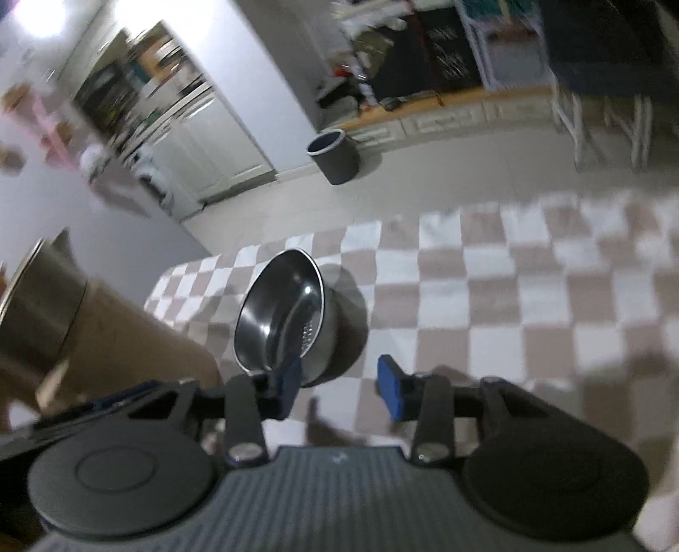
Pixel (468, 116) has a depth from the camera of 1413 mm.
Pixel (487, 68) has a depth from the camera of 1143 mm.
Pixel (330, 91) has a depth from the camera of 1695 mm.
